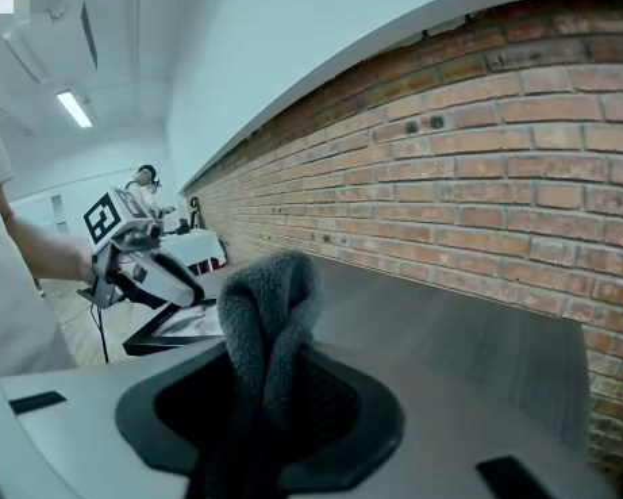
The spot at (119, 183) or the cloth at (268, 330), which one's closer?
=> The cloth at (268, 330)
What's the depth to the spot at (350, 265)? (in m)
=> 0.827m
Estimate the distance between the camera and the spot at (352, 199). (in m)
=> 0.744m
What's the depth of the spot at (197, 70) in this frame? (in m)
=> 1.190m
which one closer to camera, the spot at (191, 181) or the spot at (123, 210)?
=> The spot at (123, 210)
